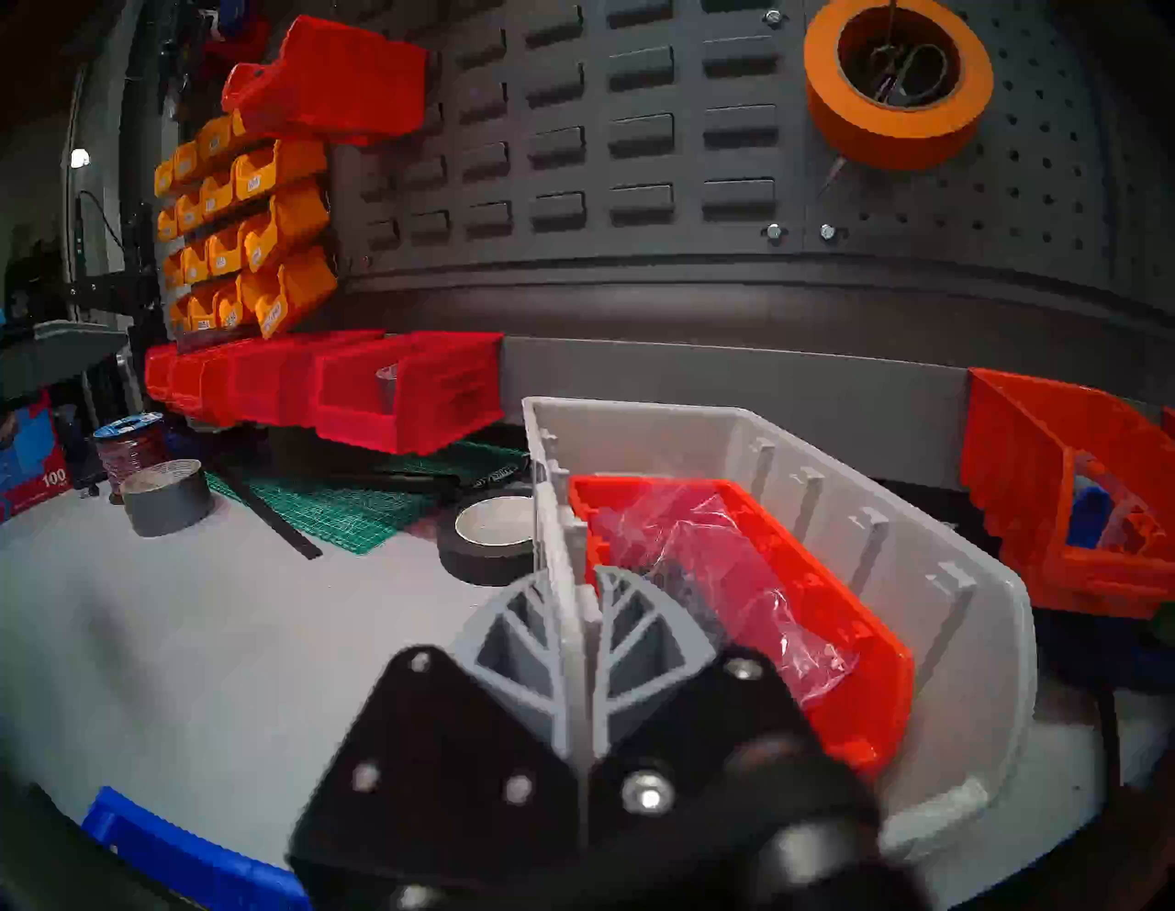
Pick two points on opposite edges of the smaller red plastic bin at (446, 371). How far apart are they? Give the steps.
Actual size ≈ 15.2 cm
Edge pixels: (315, 393), (499, 393)
Size in the image = 499 − 315 = 184 px
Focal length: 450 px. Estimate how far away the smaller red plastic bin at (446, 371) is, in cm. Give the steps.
Distance = focal length × actual size / size in the image = 450 × 15.2 / 184 = 37.2 cm
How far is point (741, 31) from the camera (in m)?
0.256
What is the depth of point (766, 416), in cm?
31.5
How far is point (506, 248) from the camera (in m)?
0.398
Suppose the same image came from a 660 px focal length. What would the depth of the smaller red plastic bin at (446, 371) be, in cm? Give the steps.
Distance = focal length × actual size / size in the image = 660 × 15.2 / 184 = 54.5 cm
